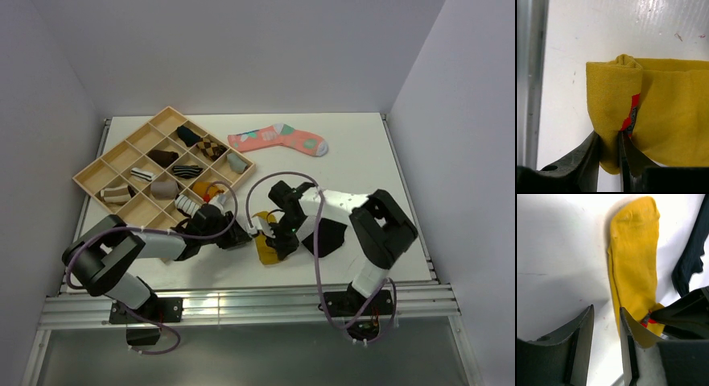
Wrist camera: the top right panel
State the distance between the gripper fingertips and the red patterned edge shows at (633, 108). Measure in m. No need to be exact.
0.03
